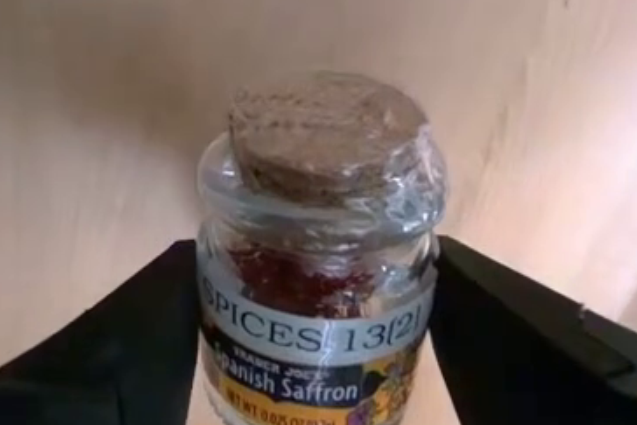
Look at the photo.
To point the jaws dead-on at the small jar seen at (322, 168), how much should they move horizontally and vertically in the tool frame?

I'd say 0.0 centimetres right and 2.9 centimetres up.

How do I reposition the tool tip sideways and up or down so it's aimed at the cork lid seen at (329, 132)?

Slide 0.2 centimetres right and 3.2 centimetres up.

